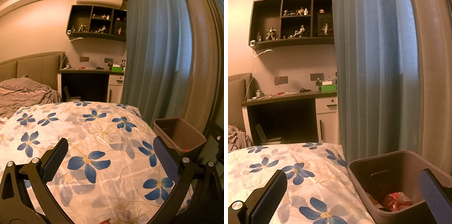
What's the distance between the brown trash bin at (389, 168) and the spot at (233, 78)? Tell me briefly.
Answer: Around 1.98 metres, point to point.
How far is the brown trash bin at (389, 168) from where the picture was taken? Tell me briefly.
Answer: Looks like 0.49 metres.
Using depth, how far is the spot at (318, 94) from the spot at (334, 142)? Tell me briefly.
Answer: Best guess: 0.50 metres.
